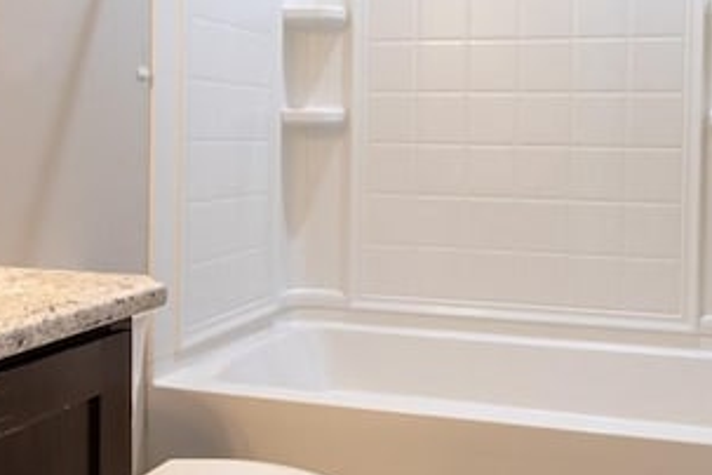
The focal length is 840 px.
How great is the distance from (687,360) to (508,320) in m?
0.56

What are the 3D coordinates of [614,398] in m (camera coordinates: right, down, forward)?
(0.76, 0.47, 2.49)

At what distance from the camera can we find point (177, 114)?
2.19 metres

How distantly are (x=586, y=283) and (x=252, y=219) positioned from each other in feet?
3.47

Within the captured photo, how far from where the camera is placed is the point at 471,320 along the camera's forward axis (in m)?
2.74

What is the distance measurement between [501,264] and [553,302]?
0.20m

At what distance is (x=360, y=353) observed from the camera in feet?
9.18

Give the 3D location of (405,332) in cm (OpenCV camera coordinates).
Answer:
(16, 30, 276)

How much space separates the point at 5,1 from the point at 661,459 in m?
1.58

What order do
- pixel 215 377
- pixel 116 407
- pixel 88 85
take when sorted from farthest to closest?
pixel 215 377
pixel 88 85
pixel 116 407

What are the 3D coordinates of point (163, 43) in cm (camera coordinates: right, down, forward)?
(-48, -49, 211)

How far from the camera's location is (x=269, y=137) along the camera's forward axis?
8.96ft

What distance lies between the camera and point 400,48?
2737 millimetres

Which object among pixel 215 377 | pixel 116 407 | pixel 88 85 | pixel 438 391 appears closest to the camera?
pixel 116 407

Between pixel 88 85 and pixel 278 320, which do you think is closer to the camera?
pixel 88 85

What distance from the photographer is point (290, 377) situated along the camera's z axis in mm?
2687

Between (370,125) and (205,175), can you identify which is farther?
(370,125)

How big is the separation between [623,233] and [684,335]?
35 cm

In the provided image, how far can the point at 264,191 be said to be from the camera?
2.72m

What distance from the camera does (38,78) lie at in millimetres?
1682

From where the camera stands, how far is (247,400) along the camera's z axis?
2085 mm

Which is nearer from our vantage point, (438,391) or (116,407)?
(116,407)

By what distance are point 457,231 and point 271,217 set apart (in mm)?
608
